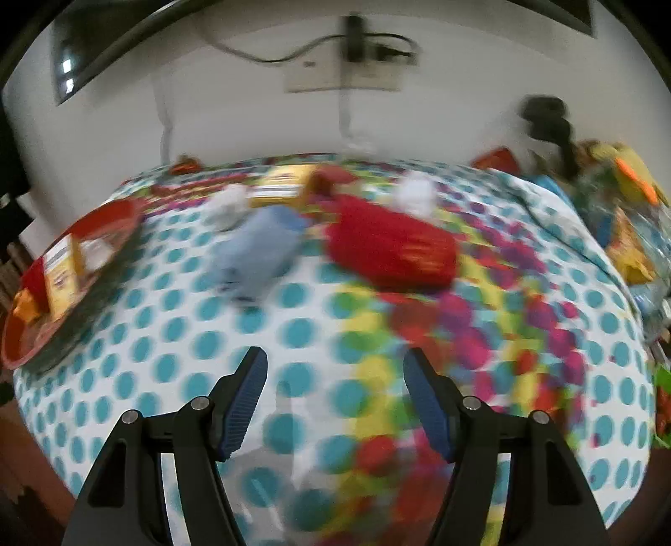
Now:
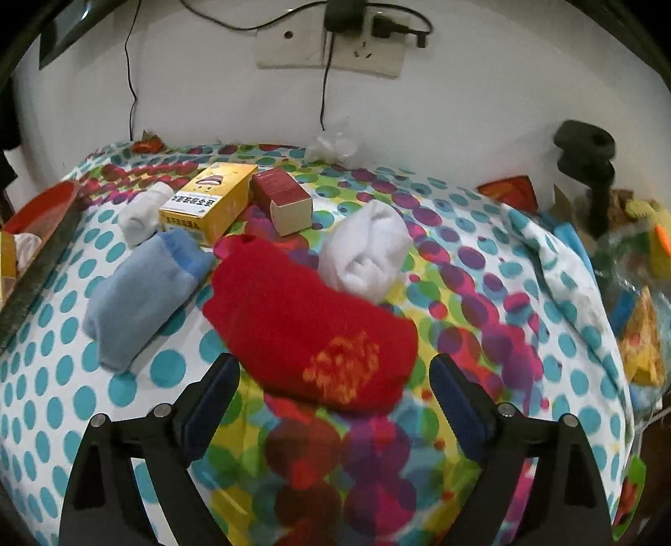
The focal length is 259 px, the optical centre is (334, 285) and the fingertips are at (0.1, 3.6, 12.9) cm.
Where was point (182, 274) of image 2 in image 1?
[292, 231]
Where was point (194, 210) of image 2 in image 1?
[286, 194]
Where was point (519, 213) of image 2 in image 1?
[504, 172]
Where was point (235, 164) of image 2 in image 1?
[293, 166]
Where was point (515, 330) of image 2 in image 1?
[519, 244]
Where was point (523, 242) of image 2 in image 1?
[512, 194]
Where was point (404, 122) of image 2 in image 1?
[407, 123]
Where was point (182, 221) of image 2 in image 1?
[275, 203]
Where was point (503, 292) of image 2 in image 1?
[504, 224]
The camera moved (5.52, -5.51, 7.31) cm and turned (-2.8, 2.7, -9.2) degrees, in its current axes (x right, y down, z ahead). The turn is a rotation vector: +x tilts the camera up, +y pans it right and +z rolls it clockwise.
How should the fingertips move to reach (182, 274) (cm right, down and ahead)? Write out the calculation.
Same point in image 1: (292, 231)
Lens distortion: too large to triangulate
Estimated depth ≈ 13.5 cm
Right of the camera ≈ -9.1 cm
Down from the camera ≈ -0.6 cm
From the fingertips = (right, down, depth) - fingertips = (-9.1, -0.6, 13.5) - (0.1, 3.6, 12.9) = (-9.2, -4.2, 0.6) cm
Between the fingers? no
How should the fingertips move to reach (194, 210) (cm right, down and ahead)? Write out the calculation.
Same point in image 1: (286, 194)
Lens distortion: too large to triangulate
Estimated depth ≈ 16.3 cm
Right of the camera ≈ -10.2 cm
Down from the camera ≈ -5.4 cm
From the fingertips = (right, down, depth) - fingertips = (-10.2, -5.4, 16.3) - (0.1, 3.6, 12.9) = (-10.3, -9.0, 3.4) cm
Between the fingers? no
